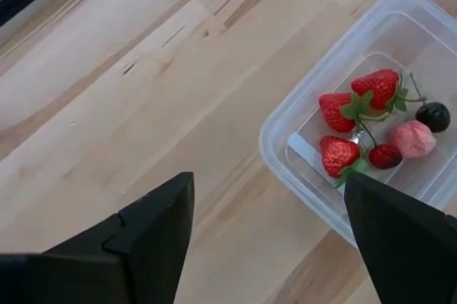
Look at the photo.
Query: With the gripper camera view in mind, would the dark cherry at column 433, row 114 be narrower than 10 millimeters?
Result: no
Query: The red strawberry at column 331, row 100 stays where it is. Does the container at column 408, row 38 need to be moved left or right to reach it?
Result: left
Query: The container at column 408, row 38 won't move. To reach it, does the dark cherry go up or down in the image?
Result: up
